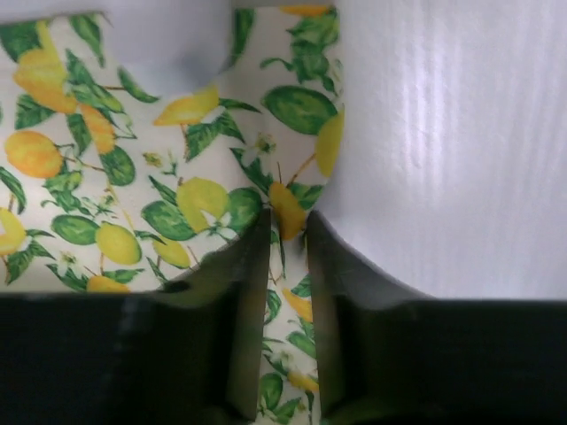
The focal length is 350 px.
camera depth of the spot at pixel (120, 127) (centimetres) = 14.3
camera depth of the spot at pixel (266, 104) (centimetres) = 13.3
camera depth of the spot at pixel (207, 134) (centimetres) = 14.0
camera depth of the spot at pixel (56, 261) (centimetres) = 17.5
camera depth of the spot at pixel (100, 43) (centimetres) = 12.9
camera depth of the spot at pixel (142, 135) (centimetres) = 14.4
